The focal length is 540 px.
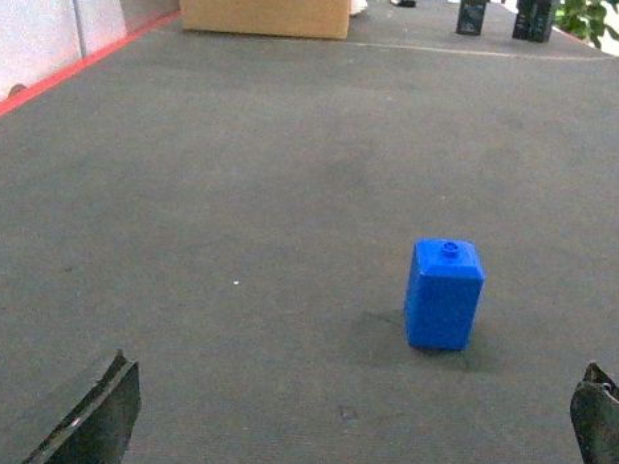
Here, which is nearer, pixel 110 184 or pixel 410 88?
pixel 110 184

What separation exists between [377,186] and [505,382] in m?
0.324

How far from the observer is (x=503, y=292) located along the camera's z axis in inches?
18.30

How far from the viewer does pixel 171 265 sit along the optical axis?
48.3 cm

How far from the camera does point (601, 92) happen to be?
3.538 ft

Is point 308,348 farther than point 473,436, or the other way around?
point 308,348

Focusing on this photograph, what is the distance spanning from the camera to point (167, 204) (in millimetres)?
585

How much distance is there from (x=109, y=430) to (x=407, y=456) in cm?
27.2

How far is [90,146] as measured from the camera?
0.726 meters

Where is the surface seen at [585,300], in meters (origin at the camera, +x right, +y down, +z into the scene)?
(0.240, 0.060, 0.460)

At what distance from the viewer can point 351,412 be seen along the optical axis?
13.60 inches

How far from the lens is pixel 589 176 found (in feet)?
2.324

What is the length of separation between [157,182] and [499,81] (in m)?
0.798

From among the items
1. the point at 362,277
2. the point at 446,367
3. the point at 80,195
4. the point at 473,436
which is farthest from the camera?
the point at 80,195

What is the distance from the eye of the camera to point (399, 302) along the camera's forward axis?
0.447m

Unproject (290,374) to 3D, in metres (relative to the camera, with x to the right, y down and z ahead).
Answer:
(-0.013, 0.100, 0.373)

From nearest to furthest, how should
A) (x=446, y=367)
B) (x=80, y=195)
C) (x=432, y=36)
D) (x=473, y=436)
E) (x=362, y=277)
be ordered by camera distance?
(x=473, y=436), (x=446, y=367), (x=362, y=277), (x=80, y=195), (x=432, y=36)

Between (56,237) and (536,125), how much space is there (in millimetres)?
748

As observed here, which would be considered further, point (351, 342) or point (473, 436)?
point (351, 342)

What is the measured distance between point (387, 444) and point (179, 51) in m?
1.128

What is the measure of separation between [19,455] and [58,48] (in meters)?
1.131

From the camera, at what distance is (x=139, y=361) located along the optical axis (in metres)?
0.380

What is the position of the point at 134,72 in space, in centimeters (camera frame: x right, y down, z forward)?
(-34.7, -31.7, 106.4)
